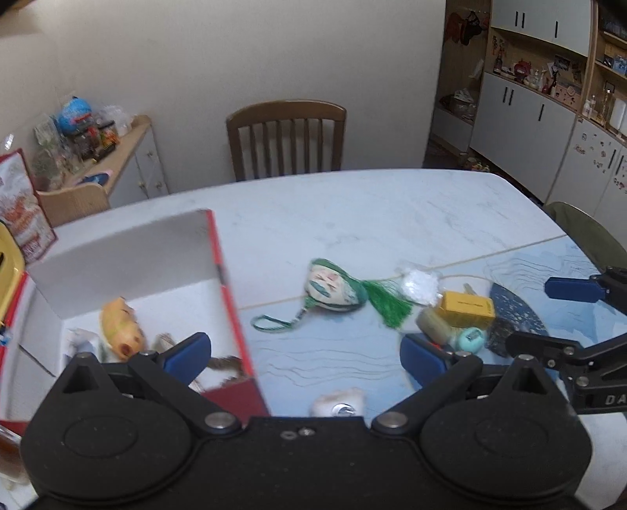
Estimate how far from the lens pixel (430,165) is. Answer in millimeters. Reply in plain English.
From the look of it, pixel (430,165) is 2325 millimetres from the camera.
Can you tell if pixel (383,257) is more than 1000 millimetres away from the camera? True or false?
False
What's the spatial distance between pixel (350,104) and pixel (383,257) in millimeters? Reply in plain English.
The vector from pixel (350,104) to pixel (383,257) has a length of 963 millimetres.
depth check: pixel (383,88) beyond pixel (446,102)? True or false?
False
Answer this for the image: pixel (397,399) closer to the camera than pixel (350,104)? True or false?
True
